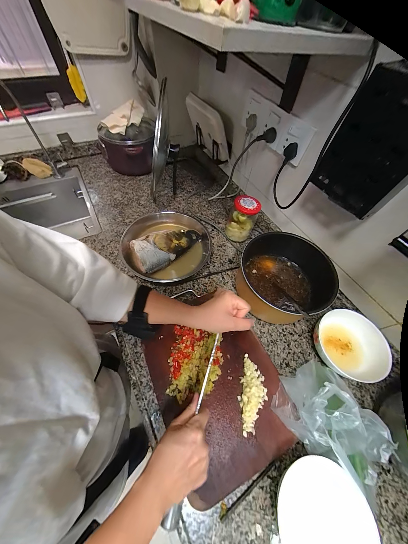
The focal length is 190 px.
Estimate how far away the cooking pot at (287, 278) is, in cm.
52.0
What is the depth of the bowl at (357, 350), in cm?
47.3
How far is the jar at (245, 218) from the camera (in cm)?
62.4
